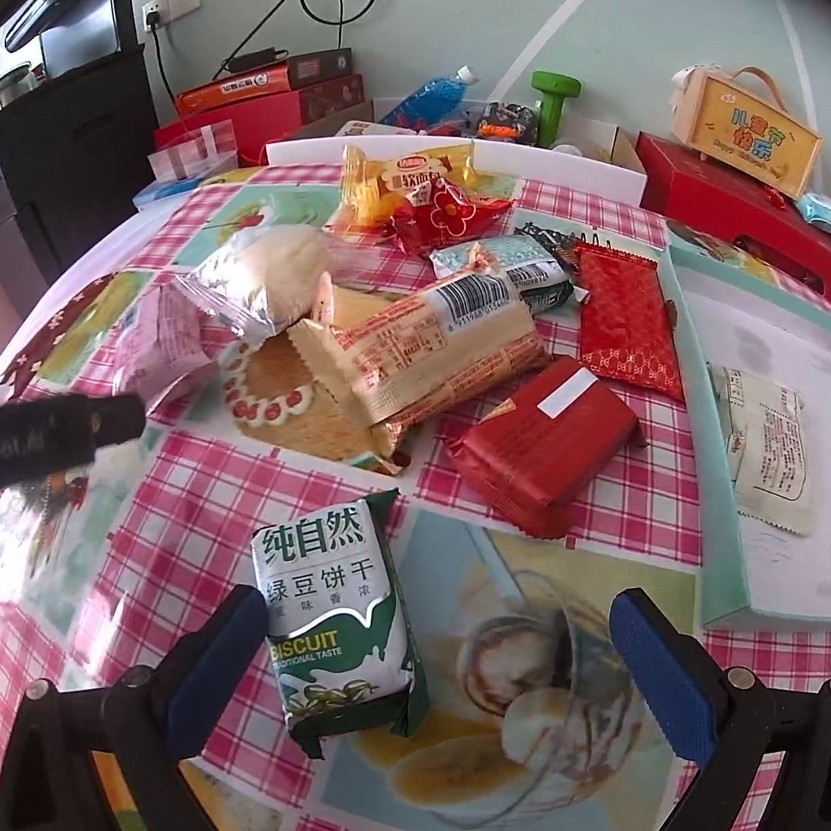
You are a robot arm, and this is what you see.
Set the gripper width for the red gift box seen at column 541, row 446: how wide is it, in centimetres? 4 cm
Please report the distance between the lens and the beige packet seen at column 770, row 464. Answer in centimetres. 14 cm
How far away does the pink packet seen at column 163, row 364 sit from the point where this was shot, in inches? 6 in
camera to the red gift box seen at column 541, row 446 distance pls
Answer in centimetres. 14 cm
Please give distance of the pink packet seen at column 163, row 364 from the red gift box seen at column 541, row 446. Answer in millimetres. 165 mm
